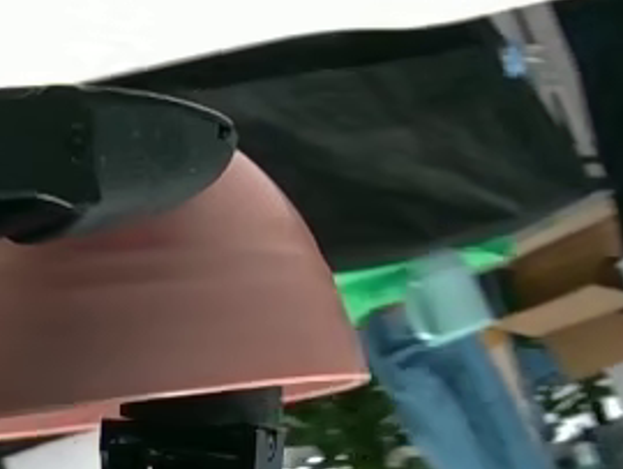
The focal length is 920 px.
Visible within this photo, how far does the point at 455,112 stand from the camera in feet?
3.305

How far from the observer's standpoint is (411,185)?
1001 millimetres

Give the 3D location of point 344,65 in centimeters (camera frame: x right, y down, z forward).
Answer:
(3.1, -17.2, 98.4)

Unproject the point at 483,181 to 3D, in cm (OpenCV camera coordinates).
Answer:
(17.5, -5.3, 101.0)

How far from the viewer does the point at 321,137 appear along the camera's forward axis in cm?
98.0

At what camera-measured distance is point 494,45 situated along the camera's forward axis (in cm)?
103.3

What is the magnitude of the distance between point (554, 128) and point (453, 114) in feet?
0.385

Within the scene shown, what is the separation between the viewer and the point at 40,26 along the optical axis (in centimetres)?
44.5

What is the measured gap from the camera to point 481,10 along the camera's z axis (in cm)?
70.7

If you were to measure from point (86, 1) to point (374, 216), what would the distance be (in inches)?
22.91

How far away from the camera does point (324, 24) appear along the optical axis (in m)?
0.611

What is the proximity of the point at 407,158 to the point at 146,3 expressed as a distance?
55.3cm

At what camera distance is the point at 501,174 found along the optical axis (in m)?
1.015

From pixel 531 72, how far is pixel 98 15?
2.242 ft

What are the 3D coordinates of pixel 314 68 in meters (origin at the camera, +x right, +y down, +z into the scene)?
(0.000, -0.169, 0.976)

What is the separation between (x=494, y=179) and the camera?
101.3 cm
